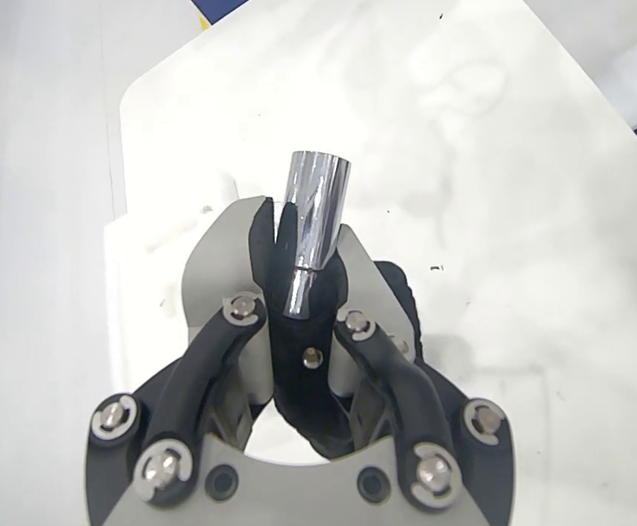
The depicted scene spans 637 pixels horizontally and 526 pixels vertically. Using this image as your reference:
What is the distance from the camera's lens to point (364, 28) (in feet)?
1.466

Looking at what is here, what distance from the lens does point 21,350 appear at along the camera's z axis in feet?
4.962

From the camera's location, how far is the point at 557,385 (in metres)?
0.304

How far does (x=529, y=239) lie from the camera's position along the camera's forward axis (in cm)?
33.2

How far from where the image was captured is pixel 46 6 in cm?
214.7

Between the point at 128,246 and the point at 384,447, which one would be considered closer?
the point at 384,447

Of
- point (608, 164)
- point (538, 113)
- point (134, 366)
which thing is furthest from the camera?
point (134, 366)

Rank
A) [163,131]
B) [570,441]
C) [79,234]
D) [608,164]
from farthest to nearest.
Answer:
[79,234], [163,131], [608,164], [570,441]

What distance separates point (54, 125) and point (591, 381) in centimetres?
236.9

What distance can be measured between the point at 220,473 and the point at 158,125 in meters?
0.613

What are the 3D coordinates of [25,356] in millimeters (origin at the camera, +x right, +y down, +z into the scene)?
(-1286, 414, 1493)

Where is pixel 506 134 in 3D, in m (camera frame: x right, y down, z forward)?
(0.190, -0.129, 0.356)

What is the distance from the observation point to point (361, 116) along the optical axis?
0.422 metres

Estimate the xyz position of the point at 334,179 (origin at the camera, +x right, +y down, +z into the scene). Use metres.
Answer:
(0.005, -0.024, 0.104)

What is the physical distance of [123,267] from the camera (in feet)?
1.535

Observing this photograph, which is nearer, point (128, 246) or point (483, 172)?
point (483, 172)

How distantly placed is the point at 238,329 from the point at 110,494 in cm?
3.7

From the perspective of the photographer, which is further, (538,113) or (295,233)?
(538,113)

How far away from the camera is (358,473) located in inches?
2.60

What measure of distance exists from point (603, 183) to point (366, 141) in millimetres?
232

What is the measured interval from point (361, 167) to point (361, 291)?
0.333m

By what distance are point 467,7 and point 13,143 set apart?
2528 millimetres

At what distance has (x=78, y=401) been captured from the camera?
132.6 cm
